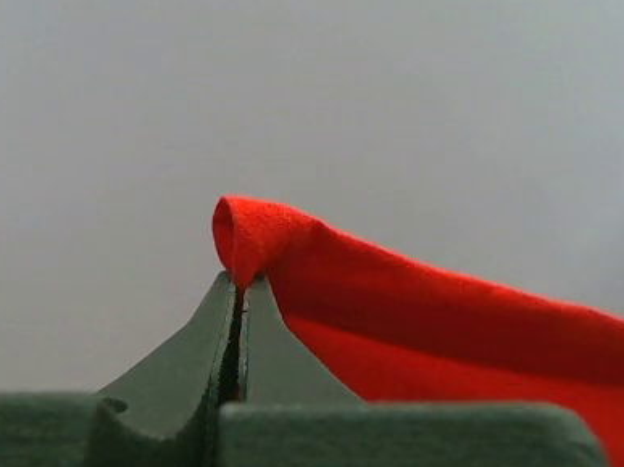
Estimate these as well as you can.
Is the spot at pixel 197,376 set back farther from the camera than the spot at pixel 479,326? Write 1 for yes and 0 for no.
0
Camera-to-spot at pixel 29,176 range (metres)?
about 0.687 m
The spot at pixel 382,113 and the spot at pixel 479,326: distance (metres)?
about 0.676 m
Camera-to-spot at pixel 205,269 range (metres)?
about 0.777 m
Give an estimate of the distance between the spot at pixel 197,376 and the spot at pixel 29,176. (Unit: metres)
about 0.676 m
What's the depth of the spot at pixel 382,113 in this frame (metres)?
about 0.823 m
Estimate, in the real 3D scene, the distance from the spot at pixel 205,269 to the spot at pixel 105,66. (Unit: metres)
about 0.268 m
